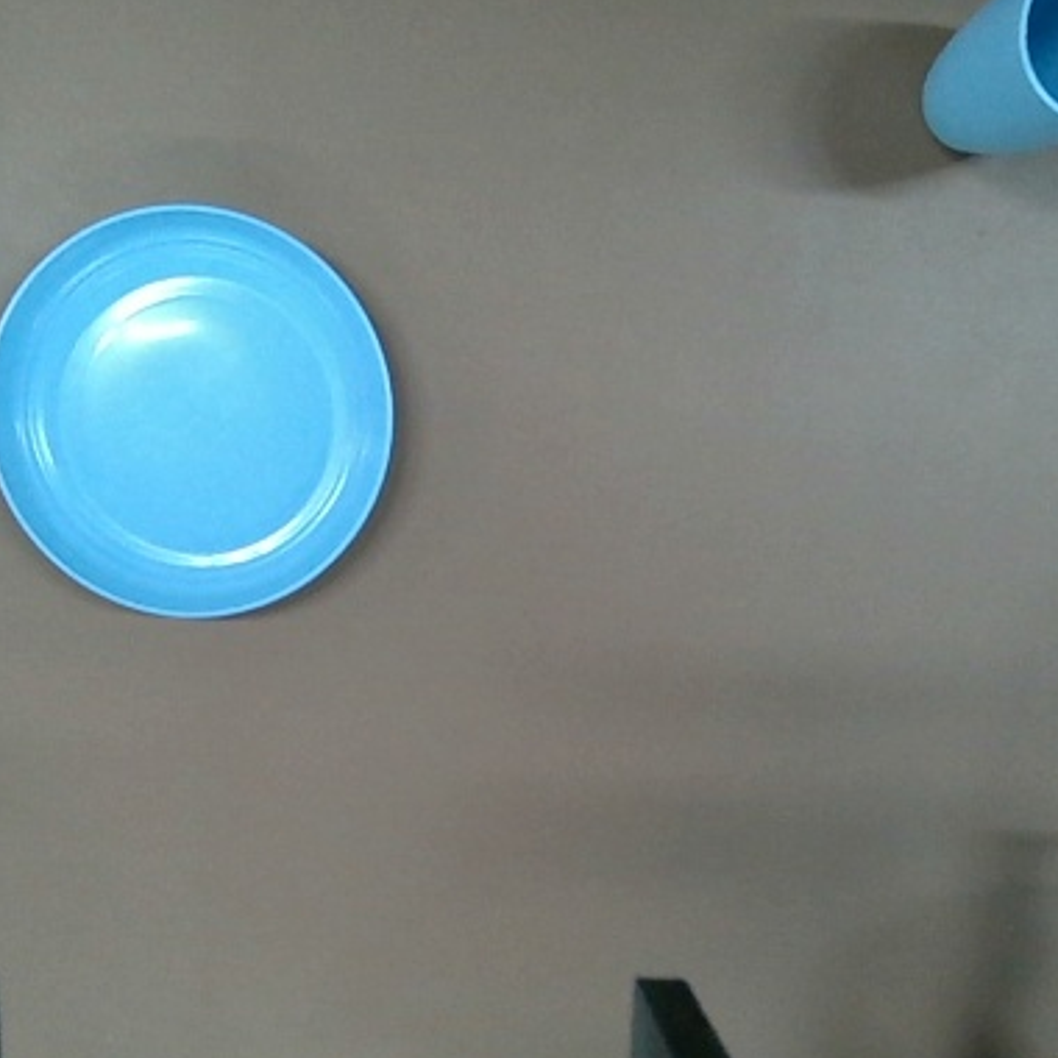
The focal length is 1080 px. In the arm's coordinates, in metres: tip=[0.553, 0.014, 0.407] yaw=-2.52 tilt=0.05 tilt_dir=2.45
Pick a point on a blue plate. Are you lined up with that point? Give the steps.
Blue plate: pixel (187, 377)
Going straight down, the gripper lands at: (359, 600)
Error right in the image ≈ -0.084 m
Error up in the image ≈ 0.115 m
Image right, in the arm's axes = (cos(yaw), sin(yaw)) = (cos(-2.52), sin(-2.52)) = (-0.813, -0.582)
Image up, in the arm's axes = (-sin(yaw), cos(yaw)) = (0.582, -0.813)
Move = error right × image right + error up × image up = -0.084 × (-0.813, -0.582) + 0.115 × (0.582, -0.813) = (0.135, -0.045) m
New position = tip + move = (0.553, 0.014) + (0.135, -0.045) = (0.688, -0.031) m
Length of the move = √(0.135² + (-0.045)²) = 0.142 m
Lined up (within 0.02 m)? 0.142 ≥ 0.02, so no
